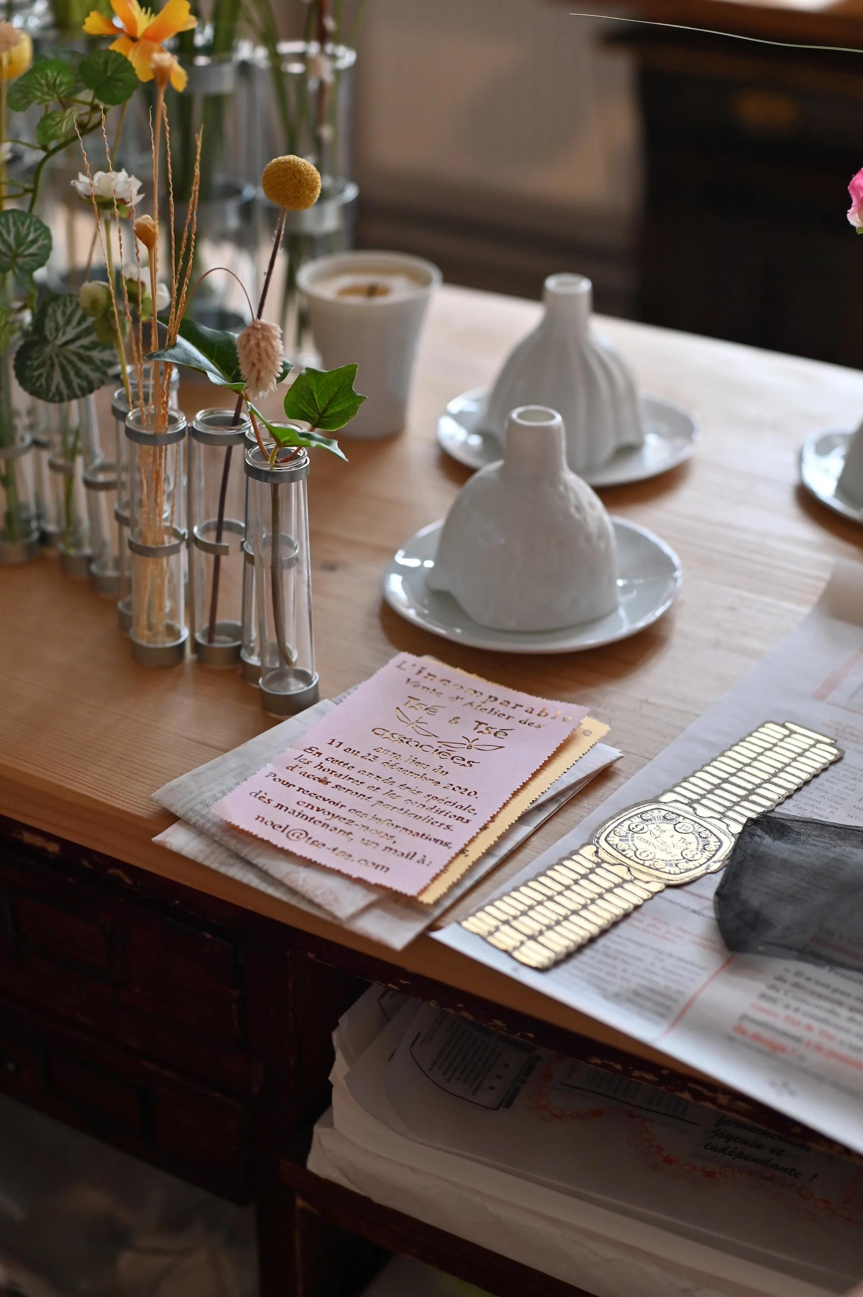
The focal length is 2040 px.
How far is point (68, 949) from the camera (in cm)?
93.0
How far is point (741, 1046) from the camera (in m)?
0.760
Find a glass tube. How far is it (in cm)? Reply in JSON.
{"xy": [282, 581], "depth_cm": 88.5}
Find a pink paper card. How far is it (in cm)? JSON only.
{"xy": [400, 772], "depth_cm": 86.5}
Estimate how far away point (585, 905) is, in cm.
80.7
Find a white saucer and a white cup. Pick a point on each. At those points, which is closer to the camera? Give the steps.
White saucer: at (457, 627), depth: about 96.4 cm
White cup: at (370, 327), depth: about 114.2 cm
Comparison: 96.4 < 114.2
Closer: white saucer
